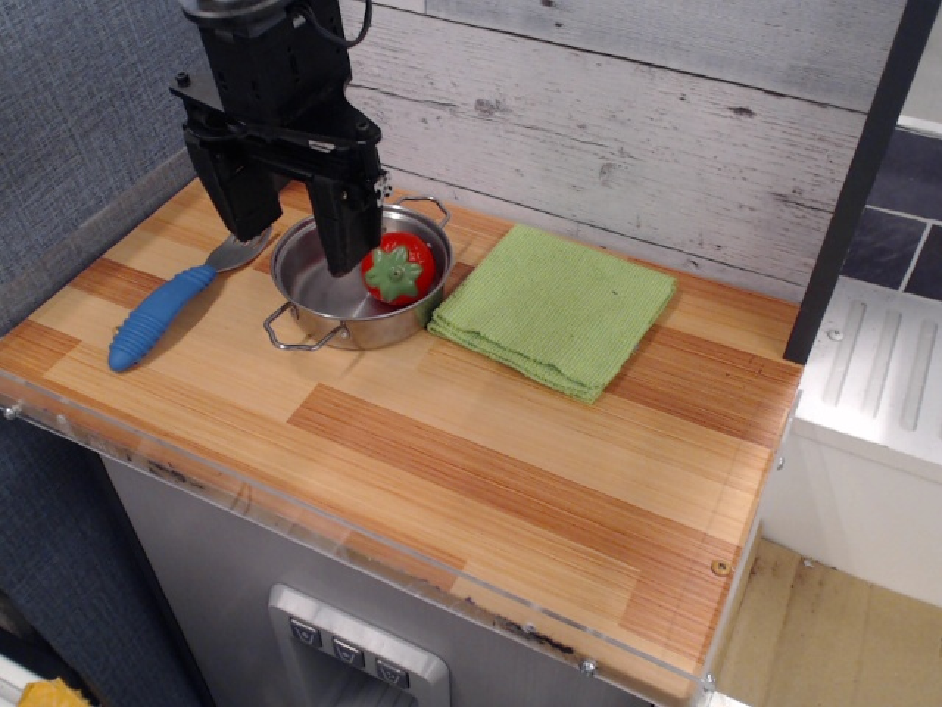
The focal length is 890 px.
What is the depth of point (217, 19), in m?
0.30
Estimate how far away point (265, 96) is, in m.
0.32
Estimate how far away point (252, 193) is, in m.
0.39
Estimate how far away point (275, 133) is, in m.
0.33
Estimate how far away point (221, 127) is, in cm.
36.5
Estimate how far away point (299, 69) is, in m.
0.33
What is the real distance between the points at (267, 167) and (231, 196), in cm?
2.8
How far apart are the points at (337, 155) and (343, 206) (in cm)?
1.9
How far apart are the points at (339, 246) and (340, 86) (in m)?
0.06
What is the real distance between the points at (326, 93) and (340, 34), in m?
0.02
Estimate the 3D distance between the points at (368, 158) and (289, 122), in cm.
3.3
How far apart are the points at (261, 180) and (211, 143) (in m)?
0.03
